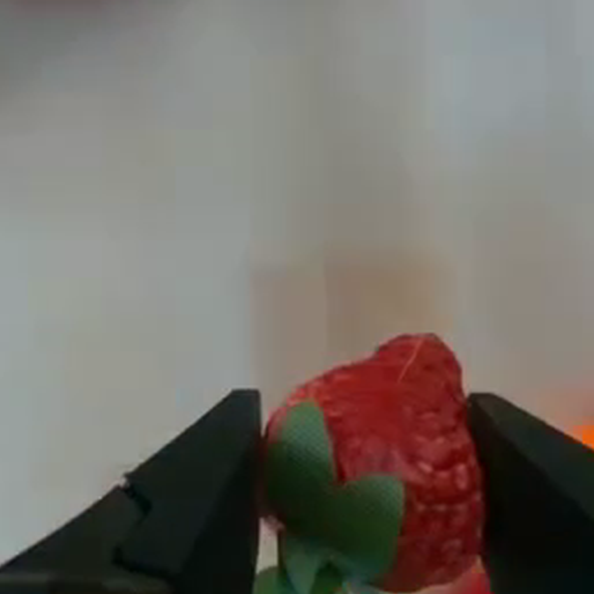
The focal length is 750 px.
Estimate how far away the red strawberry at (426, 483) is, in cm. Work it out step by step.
Physical size ≈ 2.7 cm
Endpoints: (339, 368), (477, 551)
Apparent size = √((477 - 339)² + (551 - 368)²) = 229 px
Depth = focal length × physical size / apparent size = 750 × 2.7 / 229 = 8.8 cm
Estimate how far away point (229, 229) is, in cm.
17.2
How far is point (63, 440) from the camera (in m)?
0.185
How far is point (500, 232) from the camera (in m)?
0.163
